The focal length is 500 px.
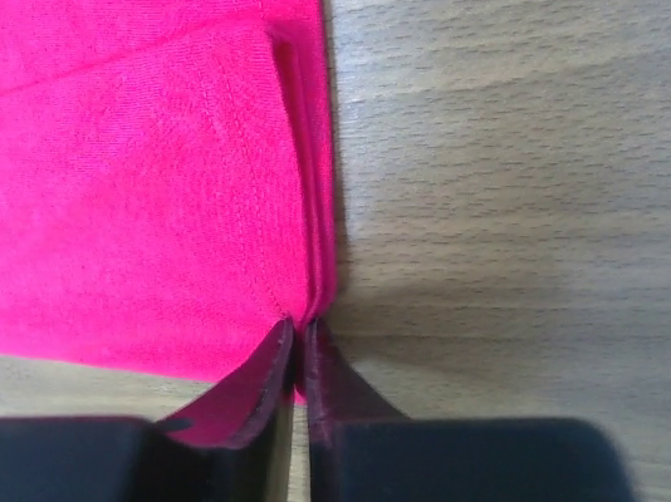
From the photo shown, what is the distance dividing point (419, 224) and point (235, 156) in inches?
2.09

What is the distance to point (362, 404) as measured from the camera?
8.2 cm

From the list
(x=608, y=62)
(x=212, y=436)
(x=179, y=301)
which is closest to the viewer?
(x=212, y=436)

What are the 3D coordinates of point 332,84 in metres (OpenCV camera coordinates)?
(-0.001, -0.041, 0.124)

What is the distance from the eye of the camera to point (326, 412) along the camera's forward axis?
78 mm

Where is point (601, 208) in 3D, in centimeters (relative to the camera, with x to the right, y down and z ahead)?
(6.1, -1.0, 11.6)

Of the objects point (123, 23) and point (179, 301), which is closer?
point (123, 23)

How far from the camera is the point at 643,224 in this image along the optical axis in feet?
0.377

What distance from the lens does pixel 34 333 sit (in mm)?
189

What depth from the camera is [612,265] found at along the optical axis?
0.394 ft

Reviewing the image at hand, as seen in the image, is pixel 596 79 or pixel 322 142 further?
pixel 322 142

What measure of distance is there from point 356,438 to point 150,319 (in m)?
0.149

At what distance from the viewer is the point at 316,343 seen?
0.403ft

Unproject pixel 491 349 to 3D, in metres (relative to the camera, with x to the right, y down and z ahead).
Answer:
(0.043, 0.027, 0.137)

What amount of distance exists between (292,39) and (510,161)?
0.198 feet

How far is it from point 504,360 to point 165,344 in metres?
0.110

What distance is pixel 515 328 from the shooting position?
0.435ft

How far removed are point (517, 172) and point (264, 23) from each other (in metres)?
0.071

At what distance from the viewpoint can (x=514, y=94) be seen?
0.372 feet

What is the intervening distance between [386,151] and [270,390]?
67 mm

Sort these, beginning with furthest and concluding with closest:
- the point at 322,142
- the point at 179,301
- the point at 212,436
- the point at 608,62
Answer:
the point at 179,301
the point at 322,142
the point at 608,62
the point at 212,436

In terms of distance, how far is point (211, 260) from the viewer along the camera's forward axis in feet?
0.495

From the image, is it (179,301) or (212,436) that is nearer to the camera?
(212,436)
